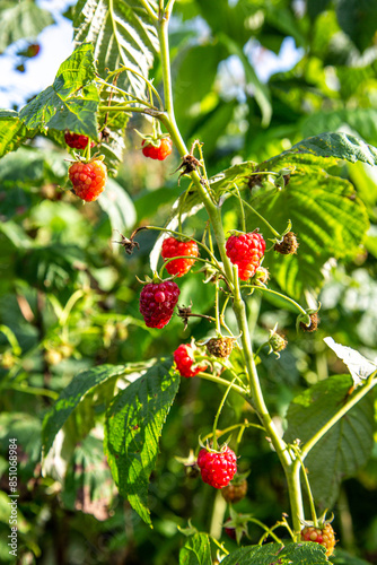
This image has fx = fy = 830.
Looking at this picture, how long is the raspberry at pixel <158, 303>? A rough figure will do. -> 0.02m
If you measured the leaf stem at pixel <277, 294> with a tape, what would you get along its longest side? A rough figure will do. -> 0.03m
camera to the thorny stem at pixel <219, 413> distance pls
A rough figure will do. -> 0.38m
Longest visible extent of the thorny stem at pixel <219, 413>? A rough figure will do. -> 0.03m
